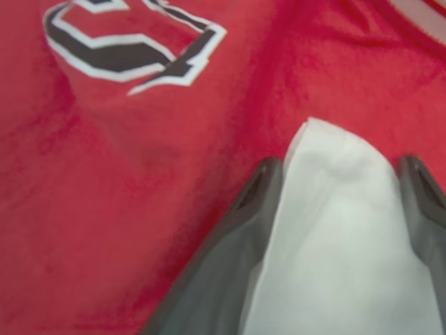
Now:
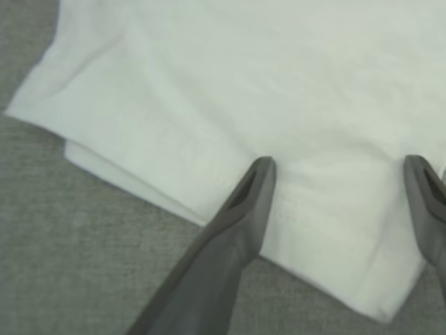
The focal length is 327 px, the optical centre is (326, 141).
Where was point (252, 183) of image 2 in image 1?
on the gripper
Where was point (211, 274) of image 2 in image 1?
on the gripper
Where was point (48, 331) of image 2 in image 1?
out of view
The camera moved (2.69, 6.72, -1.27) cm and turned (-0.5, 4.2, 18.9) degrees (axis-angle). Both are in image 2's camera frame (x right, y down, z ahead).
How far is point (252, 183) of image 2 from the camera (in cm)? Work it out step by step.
Match in image 1: it moves with the camera, so can't triangulate
Depth ≈ 8.9 cm
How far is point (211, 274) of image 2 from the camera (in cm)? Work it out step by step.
Match in image 1: it moves with the camera, so can't triangulate
Depth ≈ 6.8 cm
